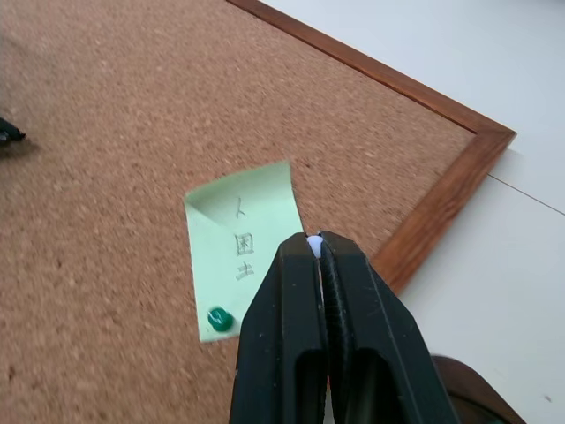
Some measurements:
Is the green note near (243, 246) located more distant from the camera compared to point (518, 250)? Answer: no
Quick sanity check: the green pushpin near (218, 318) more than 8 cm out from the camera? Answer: yes
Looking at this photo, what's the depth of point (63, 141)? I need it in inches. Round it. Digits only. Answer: 7
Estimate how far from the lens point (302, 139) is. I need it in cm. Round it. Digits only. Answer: 19
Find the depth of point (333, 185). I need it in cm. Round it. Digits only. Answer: 18
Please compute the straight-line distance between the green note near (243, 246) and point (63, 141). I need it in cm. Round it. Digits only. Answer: 11
